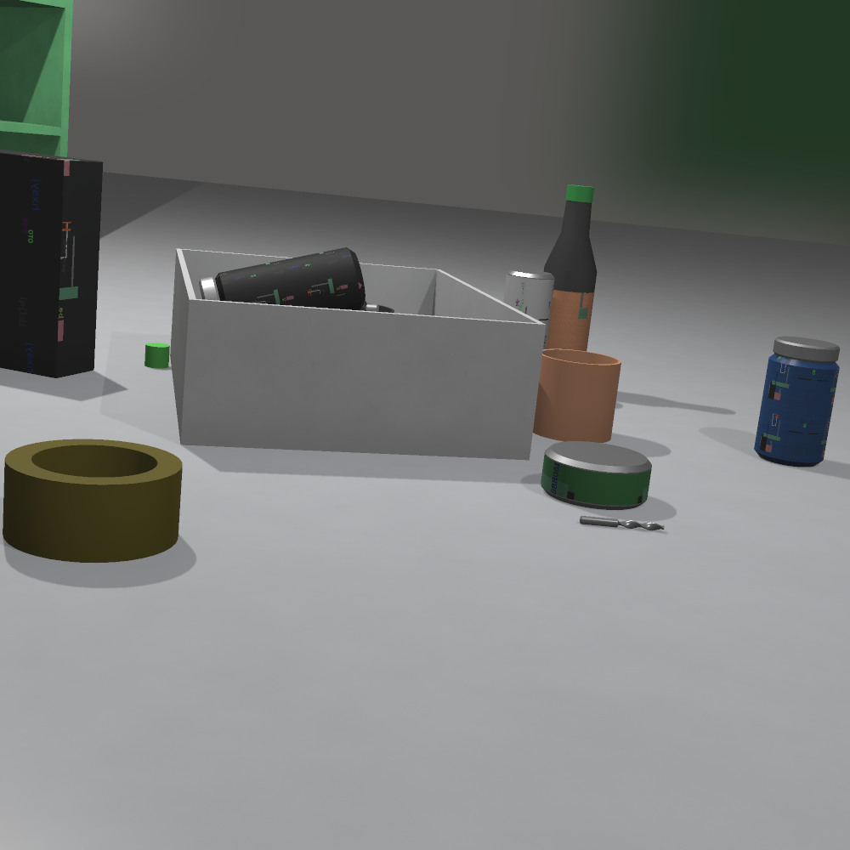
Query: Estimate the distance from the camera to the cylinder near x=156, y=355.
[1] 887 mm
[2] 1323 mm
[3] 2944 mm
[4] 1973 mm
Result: 2
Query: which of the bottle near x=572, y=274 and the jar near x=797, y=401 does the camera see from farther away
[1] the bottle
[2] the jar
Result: 1
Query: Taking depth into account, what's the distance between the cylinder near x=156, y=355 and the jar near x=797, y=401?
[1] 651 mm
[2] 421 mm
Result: 1
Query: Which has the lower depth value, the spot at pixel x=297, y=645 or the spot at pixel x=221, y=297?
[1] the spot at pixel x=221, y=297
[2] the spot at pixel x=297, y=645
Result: 2
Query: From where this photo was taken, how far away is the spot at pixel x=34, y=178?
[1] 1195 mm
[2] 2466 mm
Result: 1
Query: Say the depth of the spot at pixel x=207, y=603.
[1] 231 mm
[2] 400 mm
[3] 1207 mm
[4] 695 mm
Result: 4
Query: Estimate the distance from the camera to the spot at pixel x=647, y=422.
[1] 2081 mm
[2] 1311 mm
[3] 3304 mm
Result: 2
